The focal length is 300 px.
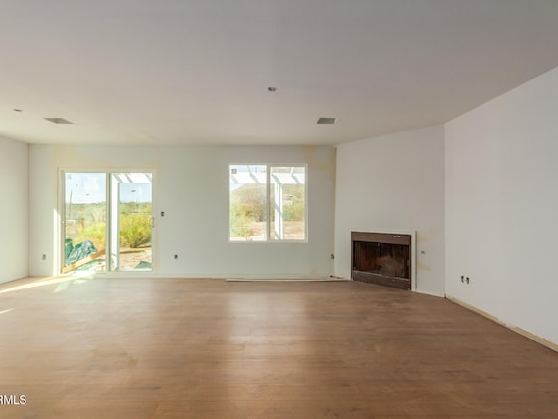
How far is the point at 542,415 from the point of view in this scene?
6.14ft

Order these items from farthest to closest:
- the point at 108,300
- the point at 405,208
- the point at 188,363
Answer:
1. the point at 405,208
2. the point at 108,300
3. the point at 188,363

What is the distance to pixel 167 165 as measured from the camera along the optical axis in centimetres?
567

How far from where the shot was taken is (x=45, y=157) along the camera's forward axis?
557 centimetres

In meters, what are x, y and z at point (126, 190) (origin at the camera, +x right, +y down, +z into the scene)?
(-2.96, -0.36, 5.67)

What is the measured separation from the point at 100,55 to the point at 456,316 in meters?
4.53

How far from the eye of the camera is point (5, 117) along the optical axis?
3887 mm

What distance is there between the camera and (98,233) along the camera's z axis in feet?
18.4

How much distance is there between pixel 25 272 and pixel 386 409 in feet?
21.6

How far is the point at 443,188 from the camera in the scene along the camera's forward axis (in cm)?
444

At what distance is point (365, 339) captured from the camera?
292 cm

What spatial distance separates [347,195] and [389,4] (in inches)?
155

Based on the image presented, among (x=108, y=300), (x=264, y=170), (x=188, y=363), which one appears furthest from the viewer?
(x=264, y=170)

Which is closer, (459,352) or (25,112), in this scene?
(459,352)

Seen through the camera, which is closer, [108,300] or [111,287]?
[108,300]

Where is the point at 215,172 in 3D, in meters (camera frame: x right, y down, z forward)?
(-1.24, -0.72, 5.70)

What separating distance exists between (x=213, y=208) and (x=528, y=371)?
4796mm

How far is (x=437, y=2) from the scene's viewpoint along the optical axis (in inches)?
70.6

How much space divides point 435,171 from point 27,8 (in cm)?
481

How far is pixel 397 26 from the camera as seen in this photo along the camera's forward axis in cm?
201

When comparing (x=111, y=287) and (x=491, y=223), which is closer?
(x=491, y=223)

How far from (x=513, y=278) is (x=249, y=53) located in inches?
137

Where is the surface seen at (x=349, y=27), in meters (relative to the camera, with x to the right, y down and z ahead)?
(0.48, -1.23, 2.03)
